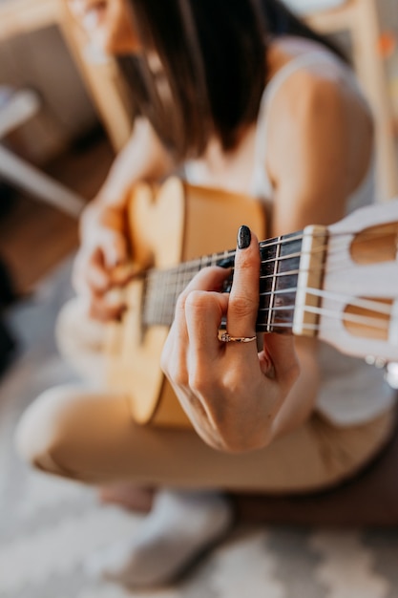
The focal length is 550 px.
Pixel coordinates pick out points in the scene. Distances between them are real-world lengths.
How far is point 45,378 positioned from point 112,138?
2.52 ft

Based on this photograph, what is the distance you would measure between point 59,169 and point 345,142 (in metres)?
1.70

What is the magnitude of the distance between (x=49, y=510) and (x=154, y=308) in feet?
2.02

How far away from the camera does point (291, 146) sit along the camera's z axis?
0.56m

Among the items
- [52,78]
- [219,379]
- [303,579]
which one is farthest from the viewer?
[52,78]

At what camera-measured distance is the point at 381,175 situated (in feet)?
4.23

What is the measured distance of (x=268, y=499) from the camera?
0.83 m

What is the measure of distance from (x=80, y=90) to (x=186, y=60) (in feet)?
4.97

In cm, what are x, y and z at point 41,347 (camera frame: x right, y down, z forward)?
(-42, 13, 147)

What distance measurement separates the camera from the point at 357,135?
57 cm

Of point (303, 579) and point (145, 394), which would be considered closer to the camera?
point (145, 394)

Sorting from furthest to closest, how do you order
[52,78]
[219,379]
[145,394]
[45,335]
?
[52,78], [45,335], [145,394], [219,379]

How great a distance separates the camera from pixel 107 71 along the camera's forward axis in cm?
150

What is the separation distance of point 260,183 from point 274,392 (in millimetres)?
313

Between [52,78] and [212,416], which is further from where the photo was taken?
[52,78]

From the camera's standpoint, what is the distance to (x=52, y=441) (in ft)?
2.27

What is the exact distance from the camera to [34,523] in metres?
1.03

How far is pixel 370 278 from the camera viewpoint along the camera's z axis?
0.30 meters

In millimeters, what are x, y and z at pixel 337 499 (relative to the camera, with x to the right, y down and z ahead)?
(196, 283, 773)

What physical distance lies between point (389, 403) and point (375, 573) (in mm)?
224

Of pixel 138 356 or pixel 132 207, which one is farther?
pixel 132 207

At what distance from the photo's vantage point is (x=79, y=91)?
6.59ft

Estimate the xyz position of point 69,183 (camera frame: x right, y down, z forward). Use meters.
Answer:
(-0.48, -0.42, 2.01)
